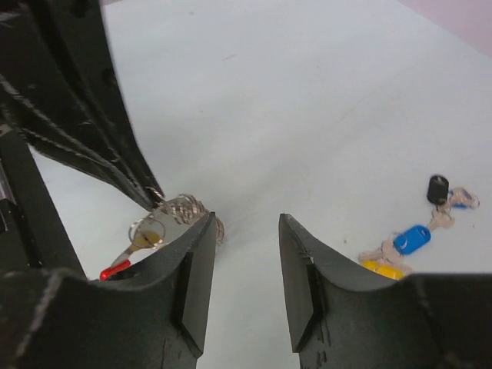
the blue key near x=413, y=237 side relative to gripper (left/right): right
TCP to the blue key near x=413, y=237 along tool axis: 3.3 in
